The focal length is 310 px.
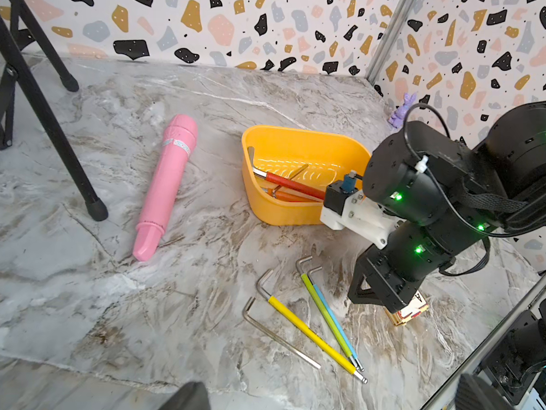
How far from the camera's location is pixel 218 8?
0.64 meters

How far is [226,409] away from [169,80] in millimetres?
531

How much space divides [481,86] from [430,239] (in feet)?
2.11

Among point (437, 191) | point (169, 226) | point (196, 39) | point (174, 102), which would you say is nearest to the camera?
point (437, 191)

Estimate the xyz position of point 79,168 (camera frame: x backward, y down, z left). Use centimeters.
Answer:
(-38.0, -3.5, 20.1)

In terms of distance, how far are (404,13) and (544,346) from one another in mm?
834

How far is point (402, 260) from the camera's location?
0.960 ft

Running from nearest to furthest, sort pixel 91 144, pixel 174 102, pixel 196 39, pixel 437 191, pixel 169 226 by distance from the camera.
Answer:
1. pixel 437 191
2. pixel 169 226
3. pixel 91 144
4. pixel 174 102
5. pixel 196 39

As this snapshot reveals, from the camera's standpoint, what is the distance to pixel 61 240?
39.4cm

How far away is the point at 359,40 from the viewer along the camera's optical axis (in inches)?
32.96

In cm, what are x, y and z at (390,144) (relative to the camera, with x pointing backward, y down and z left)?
(-24.4, -4.7, -9.9)

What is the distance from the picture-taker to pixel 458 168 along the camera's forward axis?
21.1cm

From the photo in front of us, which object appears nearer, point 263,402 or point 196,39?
point 263,402

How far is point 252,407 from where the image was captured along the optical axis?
32.9 centimetres

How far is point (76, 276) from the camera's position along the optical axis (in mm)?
374

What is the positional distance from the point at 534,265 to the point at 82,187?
3.049ft

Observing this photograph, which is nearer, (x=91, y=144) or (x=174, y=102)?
(x=91, y=144)

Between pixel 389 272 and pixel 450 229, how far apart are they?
0.08 m

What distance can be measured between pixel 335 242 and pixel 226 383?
248mm

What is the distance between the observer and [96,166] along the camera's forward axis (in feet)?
1.53

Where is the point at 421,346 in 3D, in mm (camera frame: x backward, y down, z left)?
(-416, 198, -222)

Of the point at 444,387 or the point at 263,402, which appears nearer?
the point at 263,402

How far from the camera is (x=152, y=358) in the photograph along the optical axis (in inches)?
13.35
